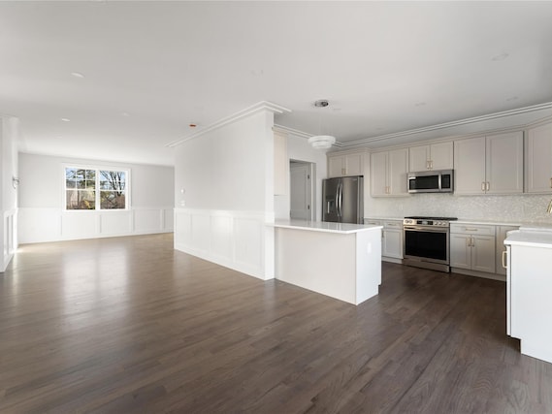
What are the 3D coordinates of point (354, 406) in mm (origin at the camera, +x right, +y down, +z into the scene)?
(472, 1196, 1553)

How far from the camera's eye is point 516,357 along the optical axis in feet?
6.66

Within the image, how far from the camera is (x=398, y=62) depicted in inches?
109

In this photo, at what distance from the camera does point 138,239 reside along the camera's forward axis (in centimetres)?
859

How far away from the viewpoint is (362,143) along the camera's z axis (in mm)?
6264

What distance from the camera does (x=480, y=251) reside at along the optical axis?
4119mm

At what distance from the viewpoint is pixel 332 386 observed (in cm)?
173

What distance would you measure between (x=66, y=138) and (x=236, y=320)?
616cm

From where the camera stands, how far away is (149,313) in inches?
114

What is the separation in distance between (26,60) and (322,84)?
3253 mm

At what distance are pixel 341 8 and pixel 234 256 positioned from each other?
12.8ft

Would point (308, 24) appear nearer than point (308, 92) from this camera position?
Yes

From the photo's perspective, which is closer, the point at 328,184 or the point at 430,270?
the point at 430,270

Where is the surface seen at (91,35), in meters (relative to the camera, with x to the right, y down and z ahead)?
(-1.64, -1.53, 2.35)

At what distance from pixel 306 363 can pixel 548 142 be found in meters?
4.41

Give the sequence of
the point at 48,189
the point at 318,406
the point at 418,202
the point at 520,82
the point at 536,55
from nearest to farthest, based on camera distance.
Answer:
the point at 318,406
the point at 536,55
the point at 520,82
the point at 418,202
the point at 48,189

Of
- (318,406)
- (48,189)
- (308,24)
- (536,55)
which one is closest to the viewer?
(318,406)

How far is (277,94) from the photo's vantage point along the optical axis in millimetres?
3611

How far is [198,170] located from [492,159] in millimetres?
5432

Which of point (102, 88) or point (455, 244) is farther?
point (455, 244)

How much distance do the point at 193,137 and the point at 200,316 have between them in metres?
4.20

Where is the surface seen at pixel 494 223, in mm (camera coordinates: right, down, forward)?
(3377, 255, 3980)

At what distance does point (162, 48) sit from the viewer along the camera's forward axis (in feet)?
8.37
